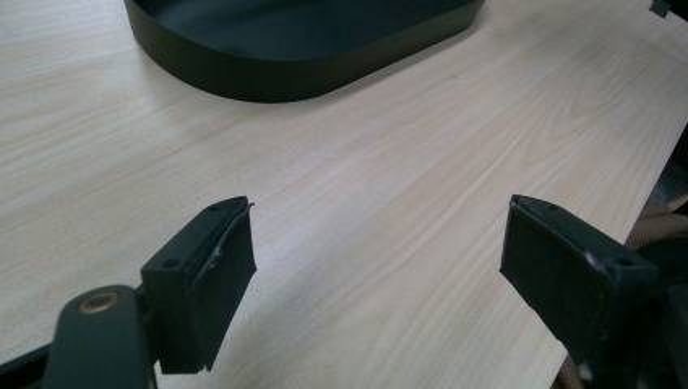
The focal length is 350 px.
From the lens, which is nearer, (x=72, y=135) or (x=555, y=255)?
(x=555, y=255)

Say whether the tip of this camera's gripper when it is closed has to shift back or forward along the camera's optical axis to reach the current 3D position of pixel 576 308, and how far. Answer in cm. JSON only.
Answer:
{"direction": "back", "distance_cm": 4.0}

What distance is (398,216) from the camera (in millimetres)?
178

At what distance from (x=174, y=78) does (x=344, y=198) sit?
0.114m

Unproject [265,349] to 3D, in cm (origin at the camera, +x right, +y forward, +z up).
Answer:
(-2.9, 13.2, -5.9)

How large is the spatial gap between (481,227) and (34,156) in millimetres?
212

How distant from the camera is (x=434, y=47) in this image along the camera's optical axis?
0.874ft

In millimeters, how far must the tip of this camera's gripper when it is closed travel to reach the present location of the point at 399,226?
65

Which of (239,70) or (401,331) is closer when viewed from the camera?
(401,331)

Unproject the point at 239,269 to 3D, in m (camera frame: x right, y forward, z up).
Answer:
(-0.026, 0.087, -0.019)

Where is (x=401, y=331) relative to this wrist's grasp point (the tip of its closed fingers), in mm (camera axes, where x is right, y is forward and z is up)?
(14, 35, -51)

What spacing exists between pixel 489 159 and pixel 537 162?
37 millimetres

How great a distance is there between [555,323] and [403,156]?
0.132m

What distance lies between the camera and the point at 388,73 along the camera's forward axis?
237 millimetres

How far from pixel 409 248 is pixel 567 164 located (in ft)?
0.458

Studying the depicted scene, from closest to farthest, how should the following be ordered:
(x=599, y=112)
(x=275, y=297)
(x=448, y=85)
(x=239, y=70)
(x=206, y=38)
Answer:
(x=275, y=297), (x=239, y=70), (x=206, y=38), (x=448, y=85), (x=599, y=112)

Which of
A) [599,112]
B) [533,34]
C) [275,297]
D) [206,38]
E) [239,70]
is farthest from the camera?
[533,34]

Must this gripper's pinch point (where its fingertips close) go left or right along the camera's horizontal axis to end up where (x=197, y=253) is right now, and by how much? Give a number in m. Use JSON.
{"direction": "left", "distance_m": 0.039}

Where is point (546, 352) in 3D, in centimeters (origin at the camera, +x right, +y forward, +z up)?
(9.2, 15.7, -7.2)

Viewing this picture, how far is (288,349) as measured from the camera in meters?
0.133

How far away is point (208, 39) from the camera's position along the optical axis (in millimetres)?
211

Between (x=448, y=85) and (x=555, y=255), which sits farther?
(x=448, y=85)

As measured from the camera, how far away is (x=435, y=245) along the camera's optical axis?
0.174 m

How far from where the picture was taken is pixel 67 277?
129 millimetres

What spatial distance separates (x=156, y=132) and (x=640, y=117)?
1.170ft

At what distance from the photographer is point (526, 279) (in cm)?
9.0

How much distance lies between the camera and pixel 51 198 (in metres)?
0.142
